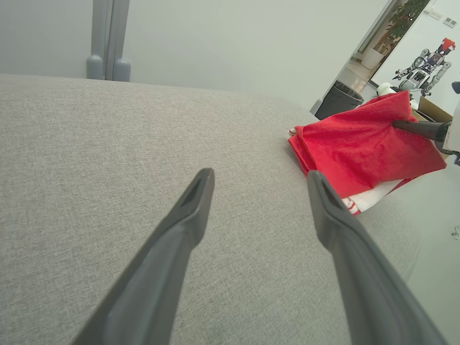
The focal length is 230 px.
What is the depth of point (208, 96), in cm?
46.0
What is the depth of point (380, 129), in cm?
38.6
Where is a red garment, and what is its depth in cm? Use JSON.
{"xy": [365, 152], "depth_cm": 38.4}
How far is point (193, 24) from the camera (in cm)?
69.1
